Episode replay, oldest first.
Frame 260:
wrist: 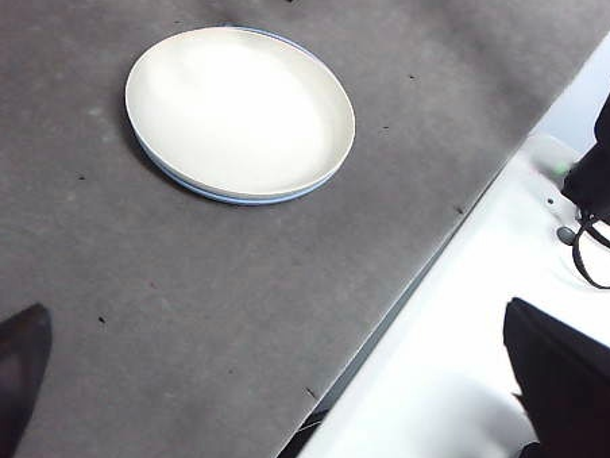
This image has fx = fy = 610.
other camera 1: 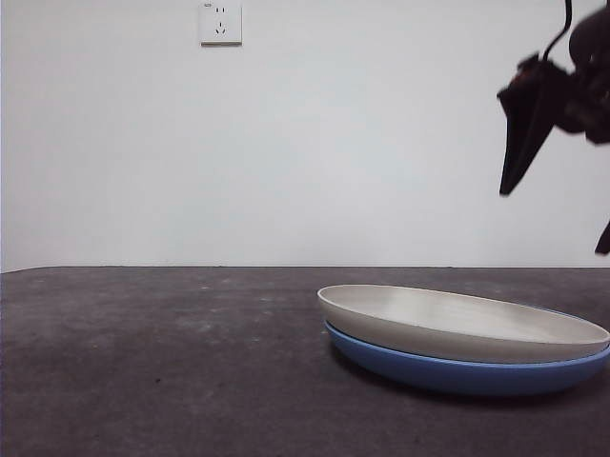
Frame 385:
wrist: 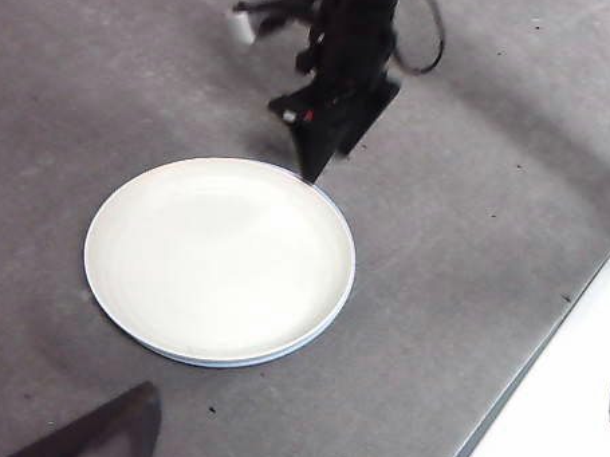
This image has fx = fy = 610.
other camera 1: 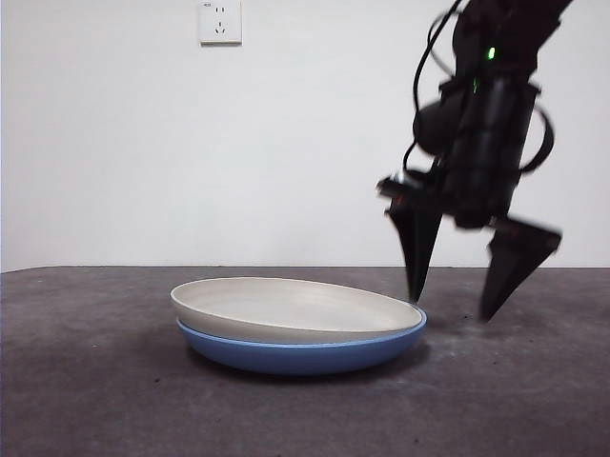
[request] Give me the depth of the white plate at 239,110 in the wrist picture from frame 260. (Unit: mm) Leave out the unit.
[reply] 560
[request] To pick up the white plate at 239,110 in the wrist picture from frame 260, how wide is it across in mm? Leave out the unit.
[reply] 202
